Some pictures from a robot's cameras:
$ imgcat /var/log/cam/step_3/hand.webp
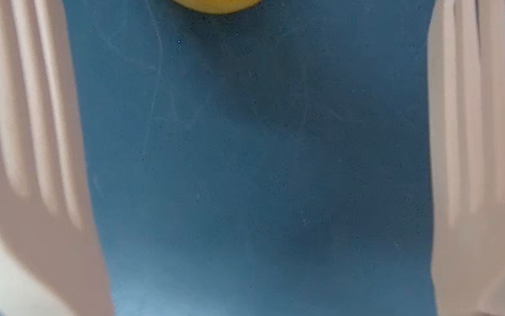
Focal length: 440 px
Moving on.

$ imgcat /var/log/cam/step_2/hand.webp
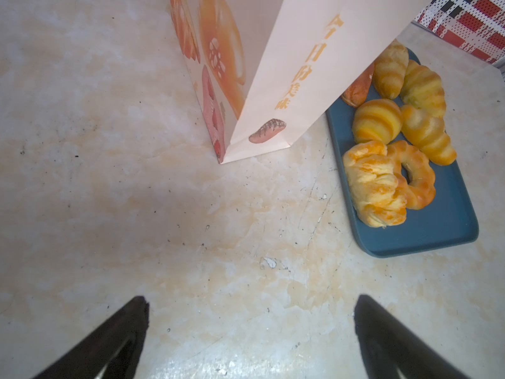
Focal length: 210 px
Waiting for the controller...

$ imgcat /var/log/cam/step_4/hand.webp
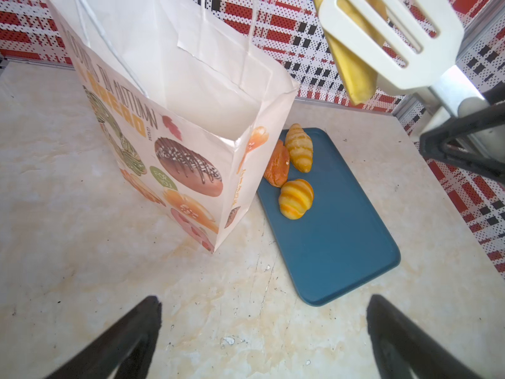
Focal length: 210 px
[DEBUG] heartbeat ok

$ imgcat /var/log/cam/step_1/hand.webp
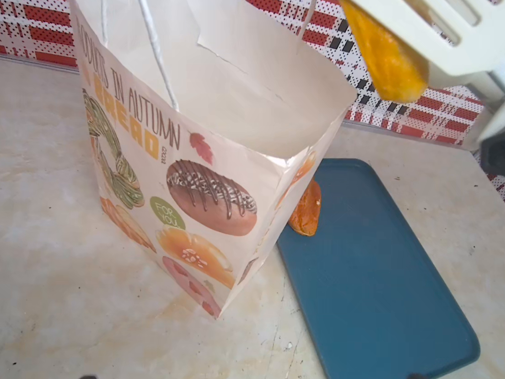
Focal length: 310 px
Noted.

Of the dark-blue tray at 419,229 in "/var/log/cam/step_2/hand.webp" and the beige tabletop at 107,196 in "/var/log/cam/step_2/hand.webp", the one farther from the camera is the dark-blue tray.
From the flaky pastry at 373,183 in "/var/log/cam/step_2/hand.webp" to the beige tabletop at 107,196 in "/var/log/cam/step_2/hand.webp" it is 31.2 centimetres.
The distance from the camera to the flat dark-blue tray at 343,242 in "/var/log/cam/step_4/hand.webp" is 43.9 centimetres.
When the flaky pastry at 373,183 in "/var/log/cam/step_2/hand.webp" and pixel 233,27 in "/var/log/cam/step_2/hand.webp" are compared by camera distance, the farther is the flaky pastry at 373,183 in "/var/log/cam/step_2/hand.webp".
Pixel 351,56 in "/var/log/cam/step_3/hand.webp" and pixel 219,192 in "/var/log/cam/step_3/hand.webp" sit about 6.7 centimetres from each other.
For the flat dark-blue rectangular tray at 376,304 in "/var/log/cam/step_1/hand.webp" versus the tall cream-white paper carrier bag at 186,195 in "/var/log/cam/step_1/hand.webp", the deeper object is the flat dark-blue rectangular tray.
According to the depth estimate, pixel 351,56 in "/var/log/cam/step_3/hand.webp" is 16.6 centimetres from the camera.
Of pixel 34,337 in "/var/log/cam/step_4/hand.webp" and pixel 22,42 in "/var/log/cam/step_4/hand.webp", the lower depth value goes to pixel 34,337 in "/var/log/cam/step_4/hand.webp".
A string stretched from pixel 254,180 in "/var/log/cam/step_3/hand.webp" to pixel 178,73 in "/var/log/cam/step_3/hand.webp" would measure 4.3 centimetres.
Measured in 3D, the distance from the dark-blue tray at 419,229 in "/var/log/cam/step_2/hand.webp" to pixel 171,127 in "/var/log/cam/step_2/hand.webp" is 39.2 centimetres.
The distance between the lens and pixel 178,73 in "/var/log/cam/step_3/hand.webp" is 16.2 centimetres.
